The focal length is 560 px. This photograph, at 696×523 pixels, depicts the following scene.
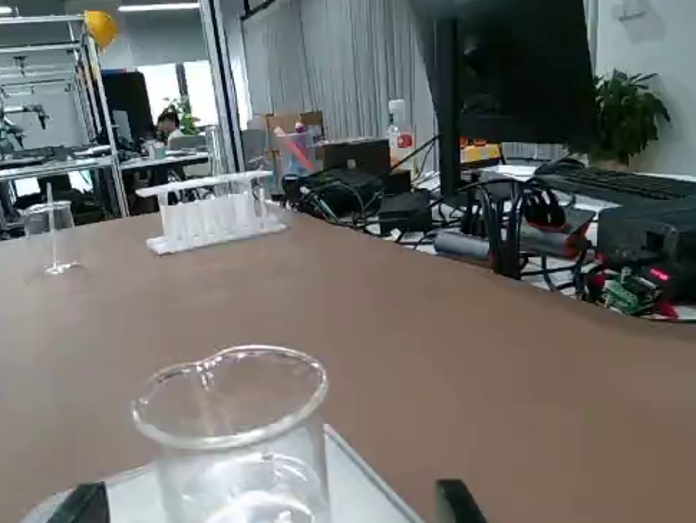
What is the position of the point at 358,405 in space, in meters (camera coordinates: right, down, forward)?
(0.006, 0.095, 0.362)

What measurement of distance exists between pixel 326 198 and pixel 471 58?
1.277 feet

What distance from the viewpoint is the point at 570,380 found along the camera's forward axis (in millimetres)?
373

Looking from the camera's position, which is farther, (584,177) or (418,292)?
(584,177)

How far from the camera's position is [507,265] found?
1.987ft

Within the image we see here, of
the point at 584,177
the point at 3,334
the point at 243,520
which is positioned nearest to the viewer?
the point at 243,520

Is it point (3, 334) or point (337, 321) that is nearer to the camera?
point (337, 321)

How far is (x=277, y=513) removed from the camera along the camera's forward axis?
0.182 m

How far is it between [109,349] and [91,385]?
0.233ft

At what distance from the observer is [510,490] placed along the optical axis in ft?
0.892

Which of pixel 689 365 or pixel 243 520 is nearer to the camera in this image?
pixel 243 520

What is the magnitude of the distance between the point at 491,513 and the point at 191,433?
0.154m

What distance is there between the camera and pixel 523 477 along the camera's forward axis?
28.1 centimetres

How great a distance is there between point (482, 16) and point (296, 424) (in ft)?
3.312

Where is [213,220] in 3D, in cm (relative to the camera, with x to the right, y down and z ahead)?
(-22.2, -6.7, 90.2)

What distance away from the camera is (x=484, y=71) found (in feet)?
3.517

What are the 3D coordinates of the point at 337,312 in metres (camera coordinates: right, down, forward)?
(-0.010, 0.049, 0.535)

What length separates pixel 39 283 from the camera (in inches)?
29.55

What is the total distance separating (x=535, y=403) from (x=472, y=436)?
55 mm

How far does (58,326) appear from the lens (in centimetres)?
56.5

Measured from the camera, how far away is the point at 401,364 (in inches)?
16.40

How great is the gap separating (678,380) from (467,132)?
89.5 centimetres

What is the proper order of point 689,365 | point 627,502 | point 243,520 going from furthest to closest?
point 689,365, point 627,502, point 243,520
